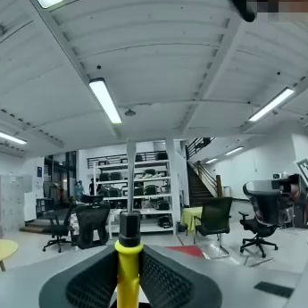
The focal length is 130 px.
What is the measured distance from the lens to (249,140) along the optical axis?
512.1 cm

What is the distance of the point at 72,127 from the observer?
3.14 meters

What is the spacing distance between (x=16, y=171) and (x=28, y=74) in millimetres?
3986

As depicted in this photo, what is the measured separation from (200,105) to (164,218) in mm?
2813

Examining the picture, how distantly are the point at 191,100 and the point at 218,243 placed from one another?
2.95 meters

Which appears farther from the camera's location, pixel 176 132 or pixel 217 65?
pixel 176 132

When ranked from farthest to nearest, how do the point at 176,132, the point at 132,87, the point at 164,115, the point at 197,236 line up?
the point at 176,132
the point at 164,115
the point at 197,236
the point at 132,87

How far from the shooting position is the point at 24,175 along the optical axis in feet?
10.82

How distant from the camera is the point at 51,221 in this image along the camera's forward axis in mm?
1902

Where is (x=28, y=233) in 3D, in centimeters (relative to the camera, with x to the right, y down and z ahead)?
(-367.4, 226.3, 243.9)

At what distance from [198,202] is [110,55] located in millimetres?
5770

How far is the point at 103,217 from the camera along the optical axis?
1.74 m

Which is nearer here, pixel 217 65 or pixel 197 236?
pixel 217 65

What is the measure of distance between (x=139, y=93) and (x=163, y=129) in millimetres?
1787

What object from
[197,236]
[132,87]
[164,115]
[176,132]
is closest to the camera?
[132,87]

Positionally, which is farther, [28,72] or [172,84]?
[172,84]

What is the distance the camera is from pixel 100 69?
5.807ft

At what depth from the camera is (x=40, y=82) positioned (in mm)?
1599

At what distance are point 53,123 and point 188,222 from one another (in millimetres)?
3914

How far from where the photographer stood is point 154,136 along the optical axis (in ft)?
13.51

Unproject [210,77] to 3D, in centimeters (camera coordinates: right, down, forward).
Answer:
(93.6, -125.6, 210.1)

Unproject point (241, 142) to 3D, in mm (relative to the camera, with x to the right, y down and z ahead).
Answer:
(3677, -576, 5441)

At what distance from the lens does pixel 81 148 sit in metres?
3.97
